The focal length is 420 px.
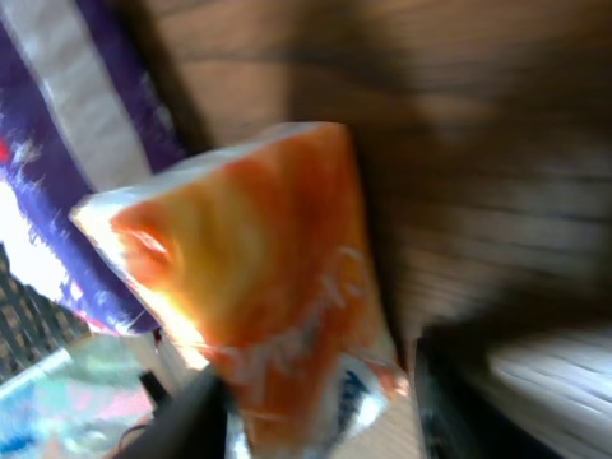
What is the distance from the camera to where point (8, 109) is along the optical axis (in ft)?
0.43

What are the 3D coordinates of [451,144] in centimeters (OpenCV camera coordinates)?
(2.4, -1.4, 6.9)

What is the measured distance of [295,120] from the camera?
0.327ft

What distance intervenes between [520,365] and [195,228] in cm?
6.4

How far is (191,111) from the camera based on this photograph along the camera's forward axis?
144 millimetres

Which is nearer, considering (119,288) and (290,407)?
(290,407)

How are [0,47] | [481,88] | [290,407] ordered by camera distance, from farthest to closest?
[0,47]
[290,407]
[481,88]

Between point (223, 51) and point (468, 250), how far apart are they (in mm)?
83

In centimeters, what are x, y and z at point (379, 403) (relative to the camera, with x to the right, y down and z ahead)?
(1.8, 4.2, 9.9)

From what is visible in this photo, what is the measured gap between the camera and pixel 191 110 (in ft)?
0.47

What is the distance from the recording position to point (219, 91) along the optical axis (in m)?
0.12

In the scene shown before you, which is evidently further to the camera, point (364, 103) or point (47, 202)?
point (47, 202)

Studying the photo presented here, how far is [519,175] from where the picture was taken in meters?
0.06

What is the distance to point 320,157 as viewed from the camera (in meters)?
0.08

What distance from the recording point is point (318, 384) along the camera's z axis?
8.6 cm

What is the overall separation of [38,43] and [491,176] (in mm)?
144

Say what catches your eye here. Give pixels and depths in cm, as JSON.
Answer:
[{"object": "packet", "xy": [265, 281], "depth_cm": 7.5}]
